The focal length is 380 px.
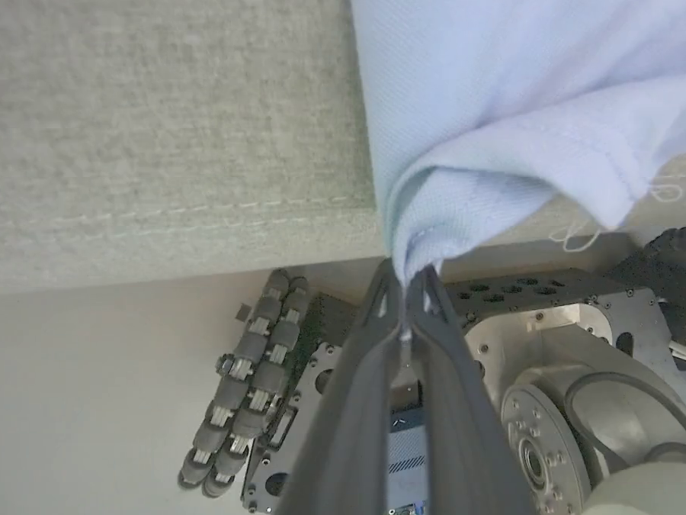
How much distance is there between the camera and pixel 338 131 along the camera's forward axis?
0.098 metres

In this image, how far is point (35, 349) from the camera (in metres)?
0.396

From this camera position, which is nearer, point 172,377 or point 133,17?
point 133,17

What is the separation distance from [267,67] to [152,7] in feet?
0.088

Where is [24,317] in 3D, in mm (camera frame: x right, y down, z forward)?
(-303, 57, 385)

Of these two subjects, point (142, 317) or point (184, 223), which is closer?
point (184, 223)

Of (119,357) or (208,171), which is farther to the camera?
(119,357)

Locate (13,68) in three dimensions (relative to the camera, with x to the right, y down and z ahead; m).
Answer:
(-0.074, -0.043, 0.088)

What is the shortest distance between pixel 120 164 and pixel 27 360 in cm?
40.7

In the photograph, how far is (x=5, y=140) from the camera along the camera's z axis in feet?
0.311

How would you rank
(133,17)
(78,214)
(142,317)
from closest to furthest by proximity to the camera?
1. (133,17)
2. (78,214)
3. (142,317)

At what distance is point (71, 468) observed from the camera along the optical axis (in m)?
0.431

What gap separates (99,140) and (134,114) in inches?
0.43

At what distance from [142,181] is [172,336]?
0.334m

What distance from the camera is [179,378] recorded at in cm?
41.4

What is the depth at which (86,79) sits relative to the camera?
9.0 cm

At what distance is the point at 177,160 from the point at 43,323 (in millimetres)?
390

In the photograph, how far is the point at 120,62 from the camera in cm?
8.8

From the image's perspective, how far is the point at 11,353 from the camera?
0.390 m

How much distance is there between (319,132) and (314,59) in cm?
1.7

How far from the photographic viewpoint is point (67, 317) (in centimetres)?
38.3

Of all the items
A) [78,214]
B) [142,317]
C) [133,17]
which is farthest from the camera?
[142,317]

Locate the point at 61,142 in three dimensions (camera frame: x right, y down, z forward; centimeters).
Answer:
(-6.8, -2.8, 9.6)
